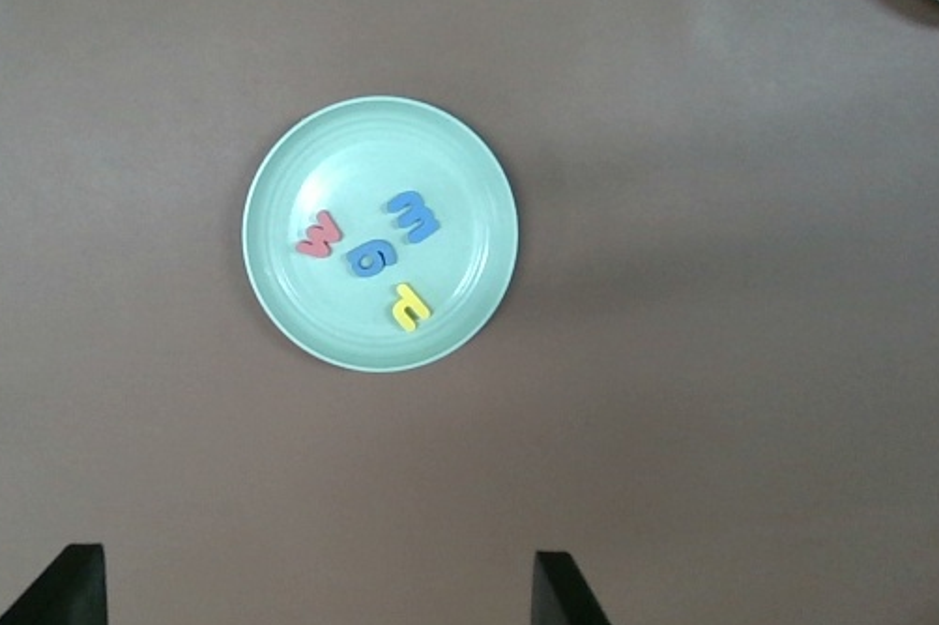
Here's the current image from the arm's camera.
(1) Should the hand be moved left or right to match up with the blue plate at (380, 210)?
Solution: Right.
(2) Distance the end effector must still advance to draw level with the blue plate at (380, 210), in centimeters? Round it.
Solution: ~39 cm.
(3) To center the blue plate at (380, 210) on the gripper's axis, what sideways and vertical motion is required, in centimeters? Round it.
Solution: Right: 2 cm, up: 11 cm.
